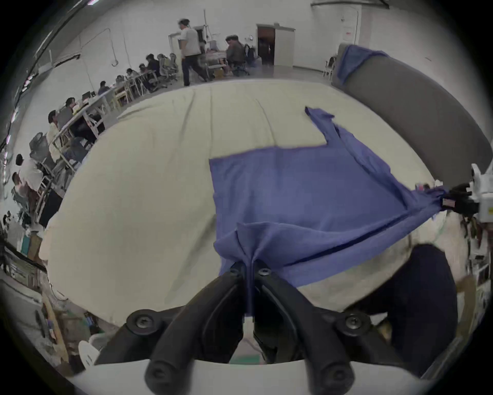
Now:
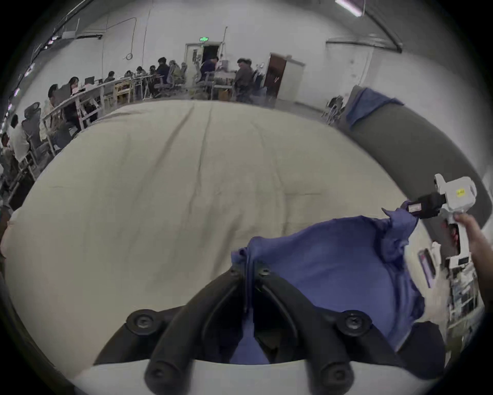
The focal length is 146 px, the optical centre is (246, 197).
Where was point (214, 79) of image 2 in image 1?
[206, 61]
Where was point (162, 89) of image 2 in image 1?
[157, 82]
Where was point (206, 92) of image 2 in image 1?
[202, 75]
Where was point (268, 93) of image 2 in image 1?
[264, 63]
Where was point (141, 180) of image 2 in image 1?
[173, 147]
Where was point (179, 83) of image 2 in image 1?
[173, 73]
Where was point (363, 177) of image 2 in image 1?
[351, 123]
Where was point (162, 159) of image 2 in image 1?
[184, 132]
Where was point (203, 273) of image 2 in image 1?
[223, 183]
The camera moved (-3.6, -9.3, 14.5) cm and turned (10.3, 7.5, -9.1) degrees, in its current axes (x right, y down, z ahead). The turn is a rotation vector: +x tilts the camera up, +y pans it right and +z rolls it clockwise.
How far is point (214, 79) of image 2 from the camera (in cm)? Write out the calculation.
Same point in image 1: (206, 61)
Lens distortion: too large to triangulate
Depth ~ 250.1 cm
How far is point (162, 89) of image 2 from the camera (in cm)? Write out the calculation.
Same point in image 1: (157, 82)
Lens distortion: too large to triangulate
Depth ~ 299.5 cm
